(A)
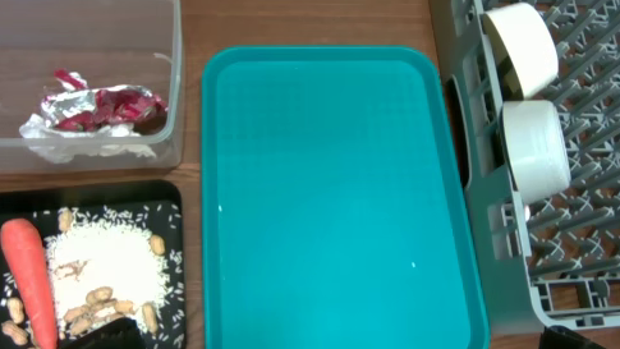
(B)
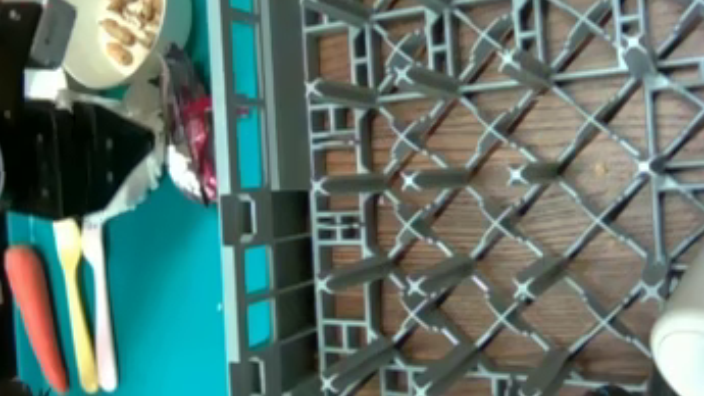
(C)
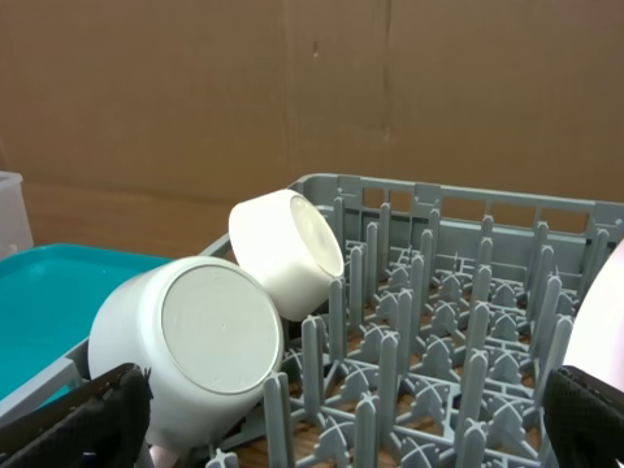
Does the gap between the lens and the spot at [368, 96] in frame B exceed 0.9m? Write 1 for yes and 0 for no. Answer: 0
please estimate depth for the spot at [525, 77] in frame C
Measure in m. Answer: Roughly 0.500m from the viewpoint.
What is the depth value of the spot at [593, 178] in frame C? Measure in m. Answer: It's about 0.516m away.
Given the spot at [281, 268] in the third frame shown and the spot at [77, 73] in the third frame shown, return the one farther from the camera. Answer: The spot at [77, 73] in the third frame shown is the more distant one.
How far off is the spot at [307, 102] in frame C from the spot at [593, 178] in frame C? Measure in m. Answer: It's about 0.402m.
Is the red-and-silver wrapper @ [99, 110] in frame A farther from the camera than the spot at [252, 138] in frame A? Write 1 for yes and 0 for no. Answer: 0
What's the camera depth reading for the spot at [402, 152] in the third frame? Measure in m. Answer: It's about 0.593m away.
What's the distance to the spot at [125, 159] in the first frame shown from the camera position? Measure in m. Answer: 0.458m.
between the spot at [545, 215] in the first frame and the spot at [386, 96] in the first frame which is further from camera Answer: My answer is the spot at [386, 96] in the first frame.
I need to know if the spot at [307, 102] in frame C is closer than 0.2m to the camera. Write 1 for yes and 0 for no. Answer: 0
